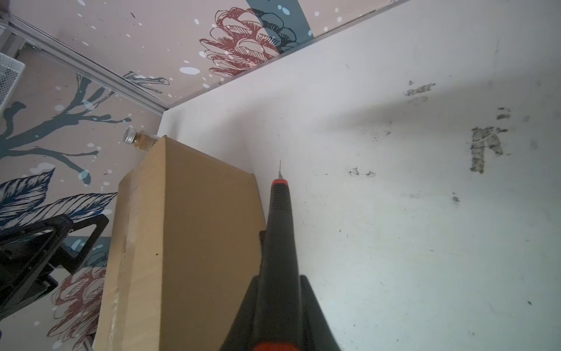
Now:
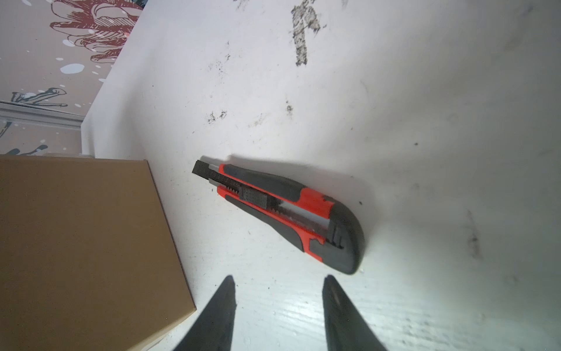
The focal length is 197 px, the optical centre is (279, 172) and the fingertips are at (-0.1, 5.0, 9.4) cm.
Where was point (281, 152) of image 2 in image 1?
[438, 229]
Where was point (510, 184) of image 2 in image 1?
out of view
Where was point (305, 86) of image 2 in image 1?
[477, 189]
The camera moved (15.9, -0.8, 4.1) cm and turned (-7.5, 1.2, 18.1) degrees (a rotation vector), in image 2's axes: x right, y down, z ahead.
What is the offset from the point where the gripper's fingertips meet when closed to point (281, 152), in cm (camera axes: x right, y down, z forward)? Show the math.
Match in image 1: (438, 229)
Lens distortion: small
Without the rotation = (438, 229) rotated by (7.5, -1.2, -18.1) degrees = (435, 152)
Disparity in x = 435 - 281 = 154 px
Pixels from centre = 435 - 279 = 156 px
Depth = (focal length * move right - pixels from centre * move ahead) / disparity = (197 * 15.9 - 156 * 4.1) / 154 = (3132.3 - 639.6) / 154 = 2492.7 / 154 = 16.2 cm
Right of the camera ~ 0.1 cm
Down from the camera ~ -1.5 cm
From the fingertips = (right, down, depth) - fingertips = (0.1, -1.5, 16.2) - (-0.1, 5.0, 9.4) = (0.2, -6.5, 6.8) cm
Would closing now pinch that exact spot? no
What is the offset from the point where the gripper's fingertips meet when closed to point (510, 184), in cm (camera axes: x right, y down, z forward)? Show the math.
Match in image 1: out of view, so can't triangulate
Depth by eye ~ 8.7 cm
Right of the camera = (x - centre x) * depth / focal length = (510 - 279) * 8.7 / 197 = 10.2 cm
Down from the camera = (y - centre y) * depth / focal length = (184 - 172) * 8.7 / 197 = 0.5 cm
From the fingertips = (right, down, depth) - fingertips = (10.2, 0.5, 8.7) - (-0.1, 5.0, 9.4) = (10.3, -4.5, -0.7) cm
Would closing now pinch that exact spot? no
